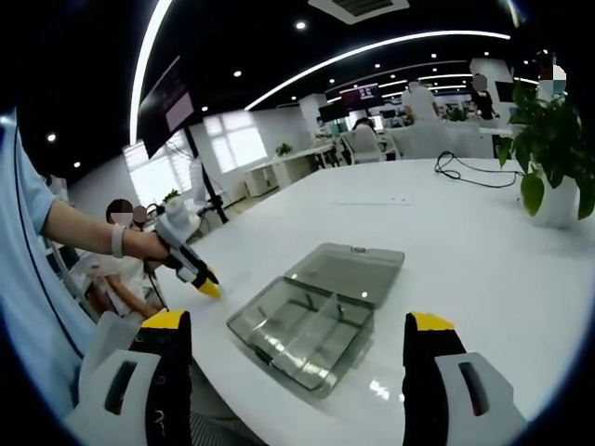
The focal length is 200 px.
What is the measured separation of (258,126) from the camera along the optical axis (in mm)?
5193

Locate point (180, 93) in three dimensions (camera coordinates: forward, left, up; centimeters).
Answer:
(60.3, 52.0, 59.3)

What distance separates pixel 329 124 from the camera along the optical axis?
11.859ft

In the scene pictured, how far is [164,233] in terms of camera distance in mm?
279

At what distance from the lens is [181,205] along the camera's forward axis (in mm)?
284

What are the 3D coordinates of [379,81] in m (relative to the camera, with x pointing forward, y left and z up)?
(4.279, -2.419, 4.341)

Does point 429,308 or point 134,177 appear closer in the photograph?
point 429,308

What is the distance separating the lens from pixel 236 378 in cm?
19.1

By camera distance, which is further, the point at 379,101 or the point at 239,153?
the point at 239,153

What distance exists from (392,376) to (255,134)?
19.589 ft

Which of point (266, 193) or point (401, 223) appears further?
point (266, 193)

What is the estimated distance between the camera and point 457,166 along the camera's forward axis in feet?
1.96

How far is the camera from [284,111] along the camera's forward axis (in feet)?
18.53

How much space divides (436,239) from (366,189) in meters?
0.41

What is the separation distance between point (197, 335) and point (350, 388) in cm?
26.9

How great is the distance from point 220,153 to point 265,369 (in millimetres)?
5307

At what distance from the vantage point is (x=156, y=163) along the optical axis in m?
3.63

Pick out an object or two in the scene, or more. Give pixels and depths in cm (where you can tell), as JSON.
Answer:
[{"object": "box", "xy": [308, 330], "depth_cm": 24.0}, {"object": "seated person", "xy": [125, 269]}]
